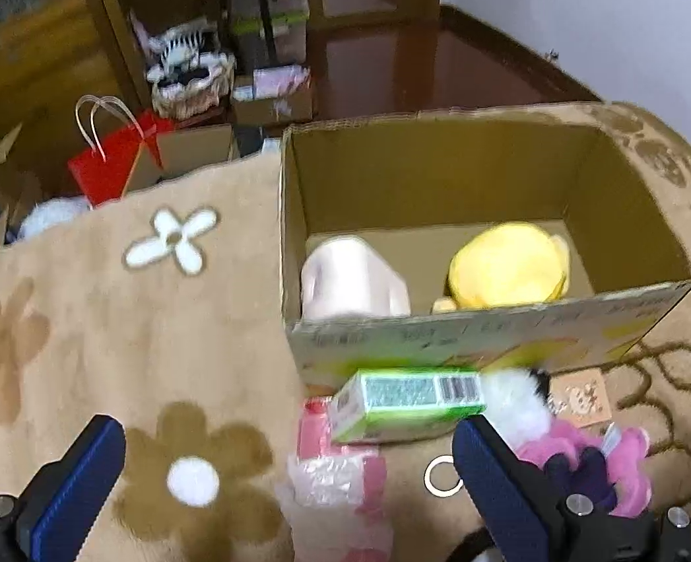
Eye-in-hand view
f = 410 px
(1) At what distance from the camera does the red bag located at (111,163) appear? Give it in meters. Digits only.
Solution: 0.679
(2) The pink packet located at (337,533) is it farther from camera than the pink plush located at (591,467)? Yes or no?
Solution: yes
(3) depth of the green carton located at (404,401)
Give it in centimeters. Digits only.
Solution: 19.1
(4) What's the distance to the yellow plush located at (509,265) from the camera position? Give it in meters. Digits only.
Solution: 0.261
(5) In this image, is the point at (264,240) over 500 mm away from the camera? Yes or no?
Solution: no
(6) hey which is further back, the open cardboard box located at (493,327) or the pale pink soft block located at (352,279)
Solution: pale pink soft block
